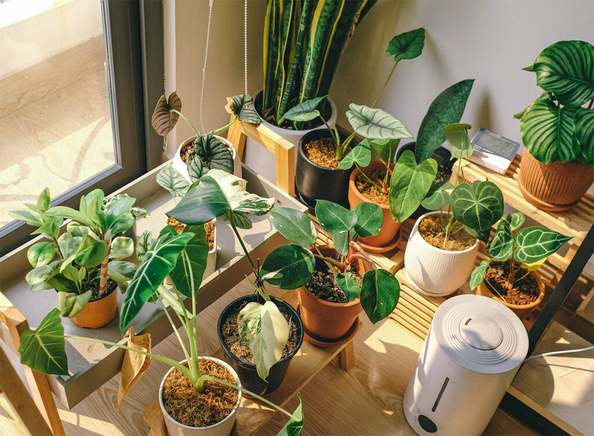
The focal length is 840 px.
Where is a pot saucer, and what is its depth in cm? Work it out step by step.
Position in the image: (333, 342)
Edge pixels: (303, 334), (354, 335)
Apparent span = √((354 - 303)² + (335 - 334)²) = 51 px
Real span ≈ 10.4 cm
Depth = focal length · real span / apparent span = 840 · 10.4 / 51 = 171.3 cm
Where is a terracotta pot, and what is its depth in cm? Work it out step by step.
Position in the image: (328, 312)
Edge pixels: (324, 341), (332, 246)
Apparent span = √((332 - 324)² + (341 - 246)²) = 95 px
Real span ≈ 18.8 cm
Depth = focal length · real span / apparent span = 840 · 18.8 / 95 = 166.2 cm
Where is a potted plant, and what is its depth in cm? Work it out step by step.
Position in the image: (451, 227)
Edge pixels: (431, 295), (469, 125)
Apparent span = √((469 - 431)² + (295 - 125)²) = 174 px
Real span ≈ 36.9 cm
Depth = focal length · real span / apparent span = 840 · 36.9 / 174 = 178.1 cm
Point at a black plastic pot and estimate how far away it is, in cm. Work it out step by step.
Position in the image: (250, 367)
Edge pixels: (256, 294), (262, 395)
Apparent span = √((262 - 256)² + (395 - 294)²) = 101 px
Real span ≈ 18.8 cm
Depth = focal length · real span / apparent span = 840 · 18.8 / 101 = 156.4 cm
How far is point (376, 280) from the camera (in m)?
1.520
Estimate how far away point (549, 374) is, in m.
1.739
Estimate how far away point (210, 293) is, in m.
1.666
